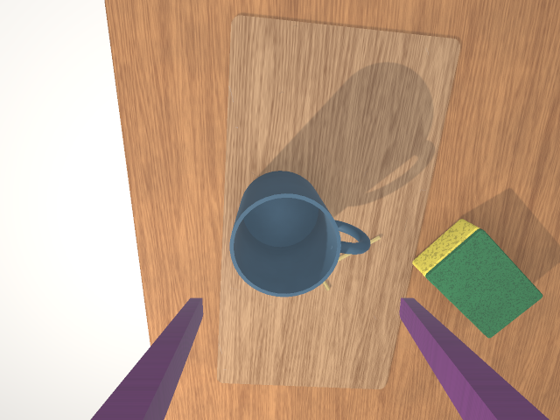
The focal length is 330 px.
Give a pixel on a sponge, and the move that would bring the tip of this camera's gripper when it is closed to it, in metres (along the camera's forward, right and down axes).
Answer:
(477, 277), offset (0.198, 0.193, 0.029)

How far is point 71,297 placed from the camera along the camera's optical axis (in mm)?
1193

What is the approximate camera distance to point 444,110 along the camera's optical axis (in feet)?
1.054

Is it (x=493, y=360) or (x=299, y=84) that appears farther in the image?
(x=493, y=360)

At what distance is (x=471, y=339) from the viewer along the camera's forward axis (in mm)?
403

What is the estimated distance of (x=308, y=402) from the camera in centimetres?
42.1

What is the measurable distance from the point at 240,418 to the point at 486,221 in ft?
1.268

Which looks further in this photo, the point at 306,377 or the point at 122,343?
the point at 122,343

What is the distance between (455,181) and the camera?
345 mm

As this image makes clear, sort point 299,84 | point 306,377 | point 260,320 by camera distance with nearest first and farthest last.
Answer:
point 299,84
point 260,320
point 306,377

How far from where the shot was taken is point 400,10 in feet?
0.974

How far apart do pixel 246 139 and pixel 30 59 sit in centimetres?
103.0

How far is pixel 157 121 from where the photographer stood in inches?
12.45

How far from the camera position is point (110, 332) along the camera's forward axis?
4.074ft

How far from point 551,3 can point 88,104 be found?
110.9 centimetres

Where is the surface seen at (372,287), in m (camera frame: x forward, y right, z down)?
(0.374, 0.106, 0.089)

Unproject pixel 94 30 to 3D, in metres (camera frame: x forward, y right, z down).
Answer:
(0.952, -0.541, -0.526)

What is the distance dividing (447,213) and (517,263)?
0.362 ft

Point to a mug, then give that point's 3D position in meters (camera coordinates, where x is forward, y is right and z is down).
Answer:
(288, 236), at (0.348, 0.009, 0.029)
